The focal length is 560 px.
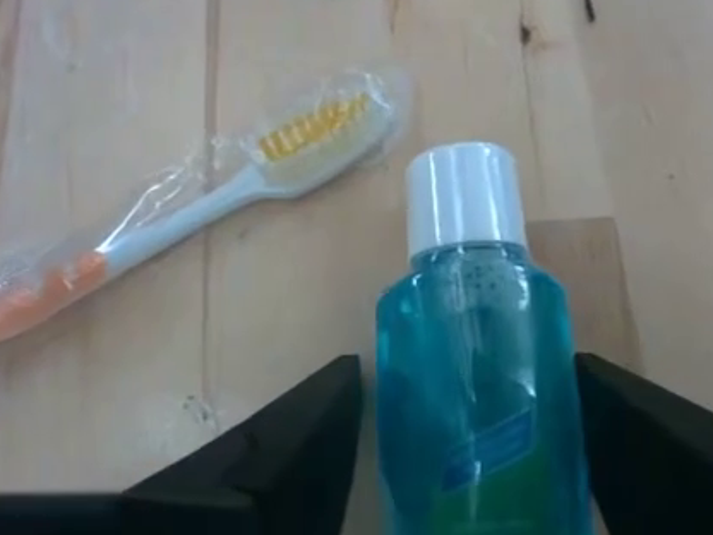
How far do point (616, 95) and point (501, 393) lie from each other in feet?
0.278

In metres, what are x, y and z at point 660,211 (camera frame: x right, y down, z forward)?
(0.069, -0.013, 0.118)

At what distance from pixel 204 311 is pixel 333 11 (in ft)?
0.257

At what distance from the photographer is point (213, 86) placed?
0.133 meters

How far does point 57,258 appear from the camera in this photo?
119 millimetres

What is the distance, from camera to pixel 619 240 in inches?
4.60

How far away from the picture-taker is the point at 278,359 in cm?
11.4

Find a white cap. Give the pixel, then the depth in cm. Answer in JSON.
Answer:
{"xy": [461, 196], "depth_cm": 9.8}

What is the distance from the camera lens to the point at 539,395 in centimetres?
8.5

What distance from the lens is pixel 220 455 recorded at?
67 millimetres

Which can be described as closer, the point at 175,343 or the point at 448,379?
the point at 448,379

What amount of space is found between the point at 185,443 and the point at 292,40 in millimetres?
93

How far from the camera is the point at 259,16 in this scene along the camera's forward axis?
0.452ft

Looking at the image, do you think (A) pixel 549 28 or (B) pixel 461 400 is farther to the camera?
(A) pixel 549 28

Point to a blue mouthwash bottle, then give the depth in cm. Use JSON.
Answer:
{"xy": [472, 391], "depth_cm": 8.5}

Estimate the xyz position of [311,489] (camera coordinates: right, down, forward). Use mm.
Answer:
(-5, 28, 69)

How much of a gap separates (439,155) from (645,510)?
6.7 centimetres

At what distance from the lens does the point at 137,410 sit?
0.112 metres

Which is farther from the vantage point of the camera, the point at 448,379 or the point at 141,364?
the point at 141,364
